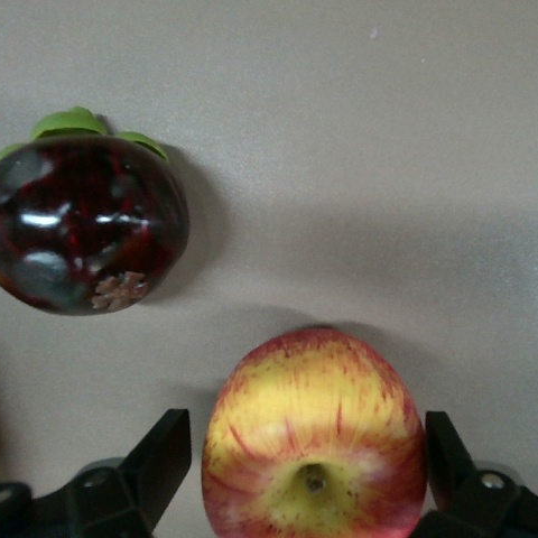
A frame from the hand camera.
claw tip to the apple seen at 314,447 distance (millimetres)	52
